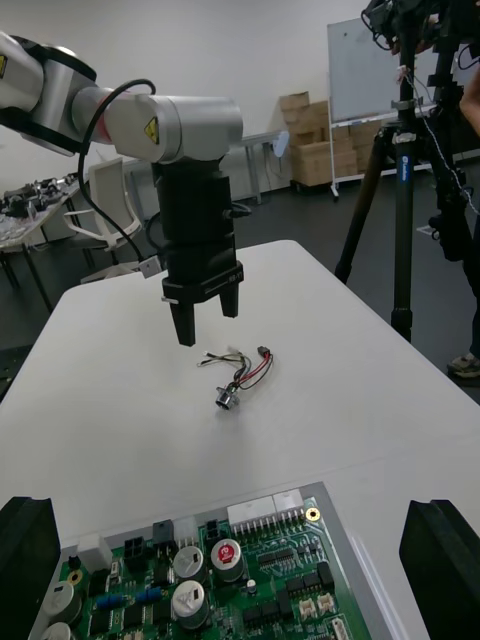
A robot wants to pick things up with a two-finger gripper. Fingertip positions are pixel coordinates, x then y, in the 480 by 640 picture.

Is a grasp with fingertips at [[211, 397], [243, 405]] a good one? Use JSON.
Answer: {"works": true}

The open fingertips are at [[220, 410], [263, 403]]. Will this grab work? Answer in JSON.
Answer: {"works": false, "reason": "slips"}

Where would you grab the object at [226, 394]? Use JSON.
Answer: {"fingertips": [[231, 378], [254, 383]]}

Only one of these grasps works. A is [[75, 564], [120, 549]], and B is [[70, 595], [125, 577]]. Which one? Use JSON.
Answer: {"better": "A", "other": "misses"}

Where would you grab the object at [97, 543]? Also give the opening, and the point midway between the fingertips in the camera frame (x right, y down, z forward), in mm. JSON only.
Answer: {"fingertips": [[69, 568], [125, 549]], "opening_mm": 36, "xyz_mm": [-88, 152, 249]}

